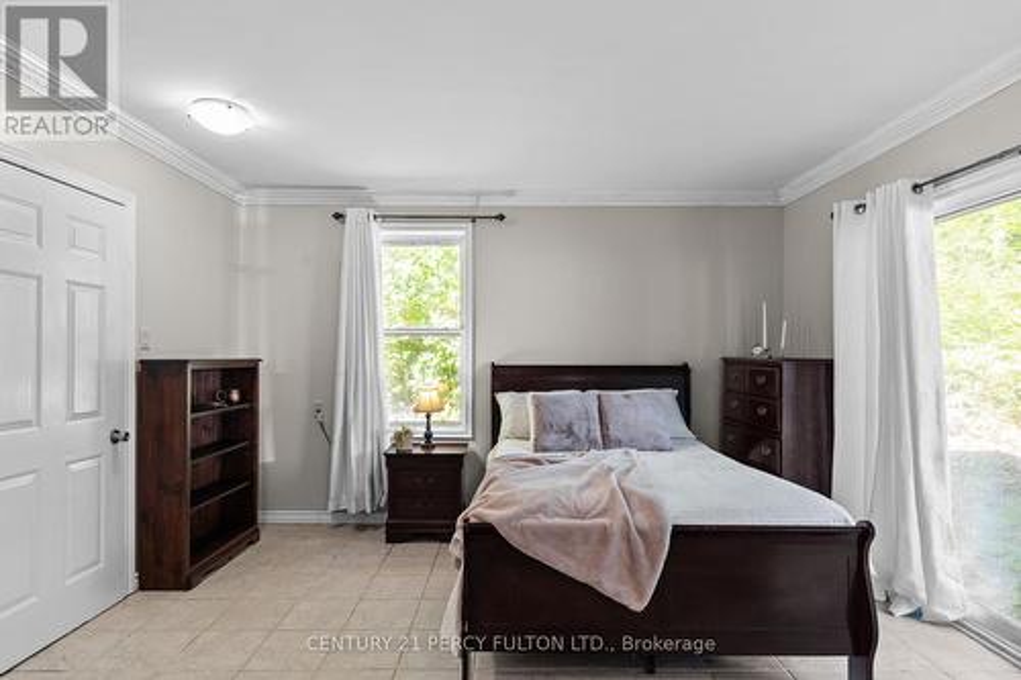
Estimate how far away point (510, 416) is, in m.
4.328
